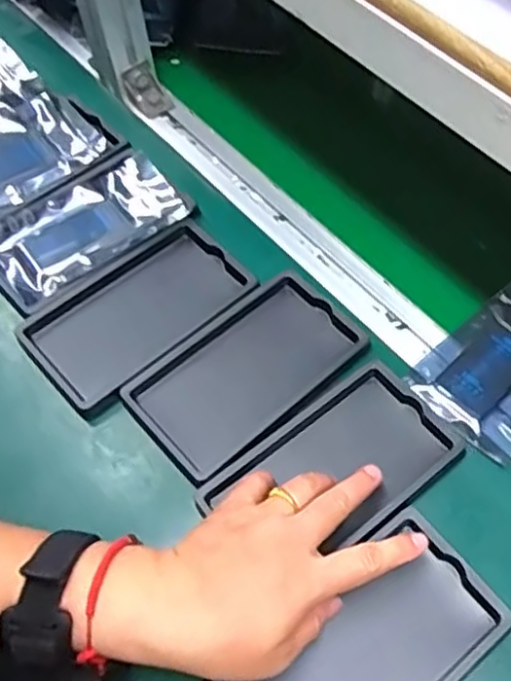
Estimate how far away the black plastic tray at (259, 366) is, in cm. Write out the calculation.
Opposite edges: (154, 439), (331, 305)
True size: about 16.0 cm
Apparent size = sqrt((331 - 154)^2 + (439 - 305)^2) = 222 px
Focal length: about 690 px
Distance from the camera = focal length * true size / apparent size = 690 * 16.0 / 222 = 49.7 cm
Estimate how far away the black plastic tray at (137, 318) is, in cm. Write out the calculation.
Opposite edges: (46, 376), (215, 243)
True size: about 16.2 cm
Apparent size = sqrt((215 - 46)^2 + (376 - 243)^2) = 215 px
Distance from the camera = focal length * true size / apparent size = 690 * 16.2 / 215 = 52.0 cm
